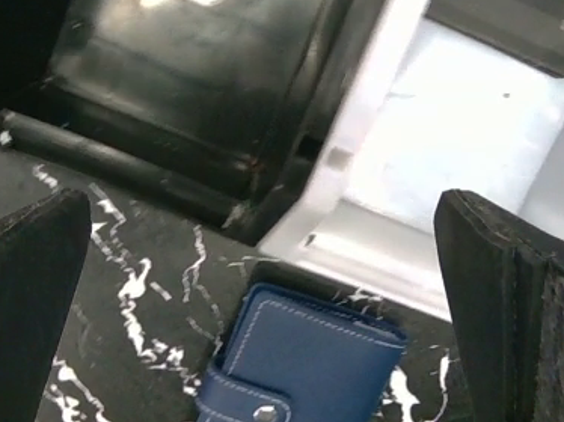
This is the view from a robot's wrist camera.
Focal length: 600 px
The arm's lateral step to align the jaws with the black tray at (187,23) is 3 cm left.
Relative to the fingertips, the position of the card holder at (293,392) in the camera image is lower.
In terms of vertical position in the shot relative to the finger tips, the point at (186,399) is further down.
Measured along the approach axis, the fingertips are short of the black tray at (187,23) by 11 cm.
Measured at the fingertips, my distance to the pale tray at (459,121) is 14 cm.
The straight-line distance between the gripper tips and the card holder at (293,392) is 15 cm.
